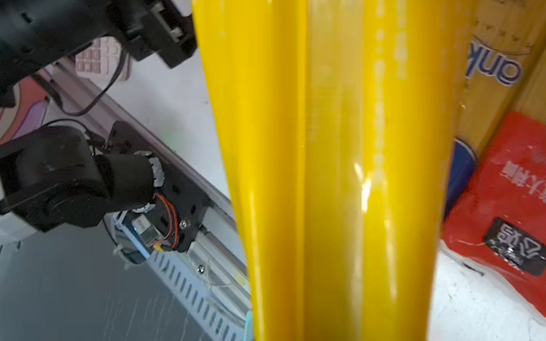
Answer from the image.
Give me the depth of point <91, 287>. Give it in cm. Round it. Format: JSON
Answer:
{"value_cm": 57}
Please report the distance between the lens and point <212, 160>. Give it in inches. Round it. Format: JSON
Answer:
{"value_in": 17}
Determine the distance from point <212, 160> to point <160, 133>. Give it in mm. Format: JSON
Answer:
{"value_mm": 98}
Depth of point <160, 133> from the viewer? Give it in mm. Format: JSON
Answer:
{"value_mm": 496}
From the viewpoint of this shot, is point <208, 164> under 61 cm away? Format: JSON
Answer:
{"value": true}
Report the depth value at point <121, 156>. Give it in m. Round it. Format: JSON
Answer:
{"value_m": 0.46}
